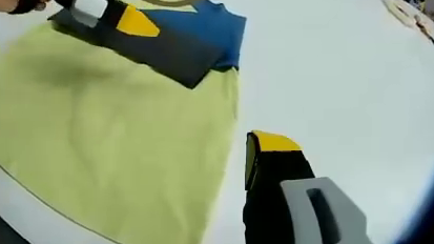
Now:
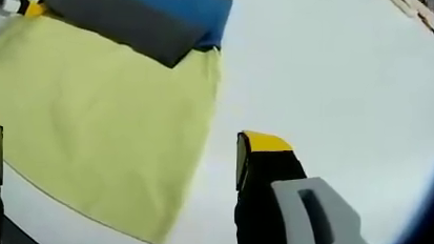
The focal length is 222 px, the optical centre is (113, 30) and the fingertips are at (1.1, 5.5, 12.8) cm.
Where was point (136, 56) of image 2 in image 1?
[155, 76]
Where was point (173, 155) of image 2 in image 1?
[197, 176]
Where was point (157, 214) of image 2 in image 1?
[183, 235]
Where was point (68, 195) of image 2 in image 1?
[93, 220]
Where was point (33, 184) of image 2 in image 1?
[54, 209]
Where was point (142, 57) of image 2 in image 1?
[161, 77]
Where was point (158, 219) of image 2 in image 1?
[184, 239]
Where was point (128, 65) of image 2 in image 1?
[147, 85]
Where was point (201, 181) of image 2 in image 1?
[222, 200]
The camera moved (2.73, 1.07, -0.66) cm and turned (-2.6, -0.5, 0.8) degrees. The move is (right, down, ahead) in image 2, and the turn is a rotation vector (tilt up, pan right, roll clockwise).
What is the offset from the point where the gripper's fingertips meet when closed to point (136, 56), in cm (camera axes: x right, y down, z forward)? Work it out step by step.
Match in image 1: (155, 76)
Lens distortion: small
With the camera's turn undone = (155, 76) rotated by (2.6, 0.5, -0.8) degrees = (157, 65)
Shift in x = 157 - 136 = 21 px
Pixels from centre = 157 - 113 = 44 px
Depth = (focal length * move right - pixels from centre * move ahead) / shift = (222 * 2.73 - 44 * (-0.66)) / 21 = (606.06 - (-29.04)) / 21 = 635.1 / 21 = 30.2 cm
Right of the camera = (x - centre x) * depth / focal length = (136 - 113) * 30.2 / 222 = 3.1 cm
Down from the camera = (y - centre y) * depth / focal length = (56 - 30) * 30.2 / 222 = 3.5 cm
From the fingertips = (right, down, depth) - fingertips = (3.1, 3.5, 30.2) - (1.1, 5.5, 12.8) = (2.0, -2.0, 17.4) cm
Is that point where the fingertips would close? no
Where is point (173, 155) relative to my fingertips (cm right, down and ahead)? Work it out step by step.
Match in image 1: (197, 176)
Lens distortion: too large to triangulate
Depth: about 18.3 cm
Right of the camera: about 5.8 cm
Down from the camera: about 11.9 cm
From the fingertips = (right, down, depth) - fingertips = (5.8, 11.9, 18.3) - (1.1, 5.5, 12.8) = (4.7, 6.4, 5.5) cm
Is that point where the fingertips would close? no
